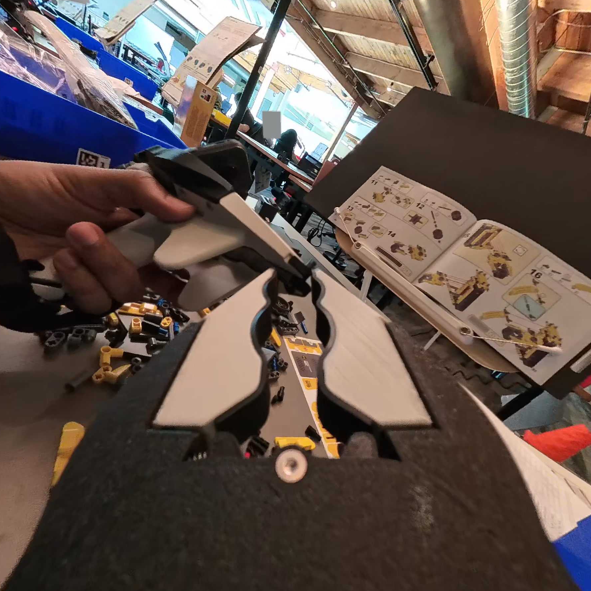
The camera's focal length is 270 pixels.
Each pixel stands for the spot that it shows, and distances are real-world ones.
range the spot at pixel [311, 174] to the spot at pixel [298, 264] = 3480 millimetres.
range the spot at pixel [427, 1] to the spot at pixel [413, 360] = 3748 millimetres.
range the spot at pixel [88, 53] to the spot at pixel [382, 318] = 2526 millimetres.
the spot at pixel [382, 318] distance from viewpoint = 98 millimetres.
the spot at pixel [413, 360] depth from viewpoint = 80 millimetres.
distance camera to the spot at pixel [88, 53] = 1665 millimetres.
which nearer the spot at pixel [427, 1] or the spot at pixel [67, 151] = The spot at pixel [67, 151].
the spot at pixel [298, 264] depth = 142 millimetres.
